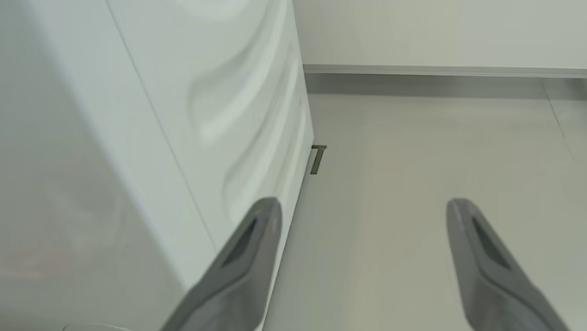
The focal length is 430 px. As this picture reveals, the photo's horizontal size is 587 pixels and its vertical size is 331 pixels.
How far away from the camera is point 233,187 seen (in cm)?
39.5

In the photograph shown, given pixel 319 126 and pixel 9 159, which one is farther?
pixel 319 126

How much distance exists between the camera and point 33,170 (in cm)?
25.6

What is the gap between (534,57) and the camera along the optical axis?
70.8cm

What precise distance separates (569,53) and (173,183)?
2.348 ft

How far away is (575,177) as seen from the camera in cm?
59.9

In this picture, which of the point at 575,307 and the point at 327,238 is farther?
the point at 327,238

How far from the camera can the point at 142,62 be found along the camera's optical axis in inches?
10.30

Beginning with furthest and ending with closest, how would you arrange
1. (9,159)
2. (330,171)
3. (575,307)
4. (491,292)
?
1. (330,171)
2. (575,307)
3. (9,159)
4. (491,292)

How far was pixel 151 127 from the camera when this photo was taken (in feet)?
0.892

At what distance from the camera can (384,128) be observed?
0.768 m

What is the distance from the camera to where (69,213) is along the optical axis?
279 mm

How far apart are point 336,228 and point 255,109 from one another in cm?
23.4

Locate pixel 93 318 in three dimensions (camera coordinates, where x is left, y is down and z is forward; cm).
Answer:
(16.7, 12.8, 37.2)

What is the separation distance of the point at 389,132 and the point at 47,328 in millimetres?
567

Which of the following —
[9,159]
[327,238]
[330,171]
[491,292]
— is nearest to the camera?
[491,292]

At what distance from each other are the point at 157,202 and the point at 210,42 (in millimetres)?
139

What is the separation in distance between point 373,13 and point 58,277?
613 mm

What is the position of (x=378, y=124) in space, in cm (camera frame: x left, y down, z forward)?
(-15.8, -7.6, 77.9)

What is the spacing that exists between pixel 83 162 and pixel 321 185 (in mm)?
456

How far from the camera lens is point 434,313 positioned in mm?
471

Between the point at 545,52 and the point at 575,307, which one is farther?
the point at 545,52

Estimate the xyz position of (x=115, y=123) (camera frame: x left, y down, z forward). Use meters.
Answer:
(0.095, -0.022, 0.241)
